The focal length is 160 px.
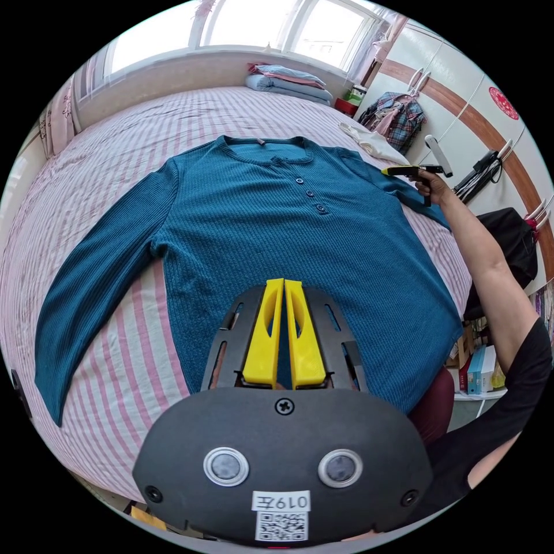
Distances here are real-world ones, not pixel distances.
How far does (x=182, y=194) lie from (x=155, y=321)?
0.258 meters

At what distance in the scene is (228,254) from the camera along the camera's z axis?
0.260 meters

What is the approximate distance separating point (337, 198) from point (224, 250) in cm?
31.8

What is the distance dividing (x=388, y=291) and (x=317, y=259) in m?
0.183

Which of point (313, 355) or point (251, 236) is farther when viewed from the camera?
point (251, 236)

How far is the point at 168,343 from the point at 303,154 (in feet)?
2.041

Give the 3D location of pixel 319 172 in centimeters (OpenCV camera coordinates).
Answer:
(12.2, -32.6, 41.3)

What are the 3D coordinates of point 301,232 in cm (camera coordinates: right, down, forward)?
(4.4, -9.5, 30.6)

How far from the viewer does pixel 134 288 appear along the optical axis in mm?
214

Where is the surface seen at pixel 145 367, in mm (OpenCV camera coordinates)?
(-211, 135, 180)

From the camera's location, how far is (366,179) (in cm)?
45.9

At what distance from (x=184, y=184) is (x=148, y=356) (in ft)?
1.159

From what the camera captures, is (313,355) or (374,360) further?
(374,360)

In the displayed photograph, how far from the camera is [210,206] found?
28.2 cm

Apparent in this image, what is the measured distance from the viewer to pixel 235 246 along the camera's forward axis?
0.873 ft

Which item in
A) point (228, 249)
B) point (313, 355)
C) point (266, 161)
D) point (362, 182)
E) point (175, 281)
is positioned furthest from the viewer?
point (362, 182)

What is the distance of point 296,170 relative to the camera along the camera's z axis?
38.6 centimetres

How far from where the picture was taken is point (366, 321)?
10.73 inches

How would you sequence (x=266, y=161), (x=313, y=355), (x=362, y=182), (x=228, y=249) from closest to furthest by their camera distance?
(x=313, y=355) < (x=228, y=249) < (x=266, y=161) < (x=362, y=182)

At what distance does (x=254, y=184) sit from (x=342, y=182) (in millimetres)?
280

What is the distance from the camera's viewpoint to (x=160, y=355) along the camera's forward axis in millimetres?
194

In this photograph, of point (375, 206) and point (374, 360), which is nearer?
point (374, 360)

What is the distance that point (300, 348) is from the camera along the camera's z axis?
0.243 ft
